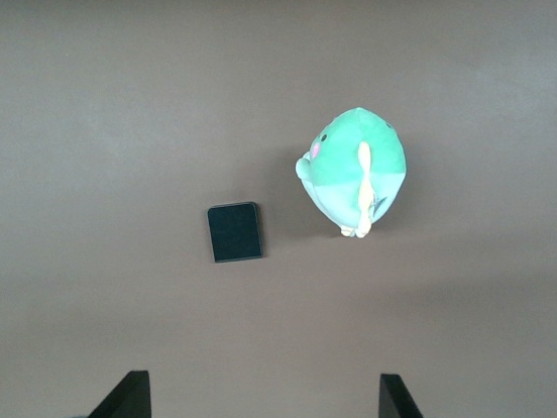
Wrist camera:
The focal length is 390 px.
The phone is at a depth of 58.3 centimetres.
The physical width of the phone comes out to 7.8 centimetres.
